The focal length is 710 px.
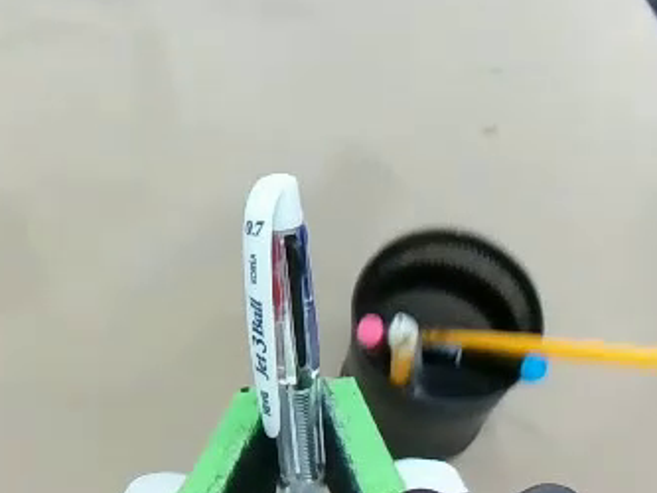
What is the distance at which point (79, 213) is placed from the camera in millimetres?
423

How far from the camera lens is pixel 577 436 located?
36.4 centimetres

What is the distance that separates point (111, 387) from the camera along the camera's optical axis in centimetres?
36.7

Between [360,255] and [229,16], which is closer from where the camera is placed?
[360,255]

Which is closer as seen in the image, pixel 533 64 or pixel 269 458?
pixel 269 458

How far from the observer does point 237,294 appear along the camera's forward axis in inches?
15.72

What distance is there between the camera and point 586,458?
0.358 metres

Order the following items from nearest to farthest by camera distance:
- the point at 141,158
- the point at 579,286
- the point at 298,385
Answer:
1. the point at 298,385
2. the point at 579,286
3. the point at 141,158

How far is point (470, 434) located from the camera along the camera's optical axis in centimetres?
32.0

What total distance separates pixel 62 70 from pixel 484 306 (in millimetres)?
345

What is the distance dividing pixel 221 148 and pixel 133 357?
0.150m

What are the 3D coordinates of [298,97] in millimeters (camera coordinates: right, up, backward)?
(-20, 101, -479)

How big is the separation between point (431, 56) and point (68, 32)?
27.4 centimetres

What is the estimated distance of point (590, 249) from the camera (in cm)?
42.7

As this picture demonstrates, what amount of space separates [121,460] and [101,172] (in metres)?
0.187

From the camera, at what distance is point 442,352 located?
1.012 ft

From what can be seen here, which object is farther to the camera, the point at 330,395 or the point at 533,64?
the point at 533,64

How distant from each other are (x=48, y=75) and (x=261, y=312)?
16.97 inches

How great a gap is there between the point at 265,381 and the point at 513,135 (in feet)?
1.265

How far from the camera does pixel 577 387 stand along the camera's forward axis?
0.379 meters

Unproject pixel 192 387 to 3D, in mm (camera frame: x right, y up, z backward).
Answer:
(-72, -74, -369)

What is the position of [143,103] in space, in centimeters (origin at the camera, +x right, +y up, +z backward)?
(-12.6, 9.8, -47.2)

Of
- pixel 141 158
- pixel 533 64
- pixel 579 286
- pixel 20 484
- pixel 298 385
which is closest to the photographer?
pixel 298 385
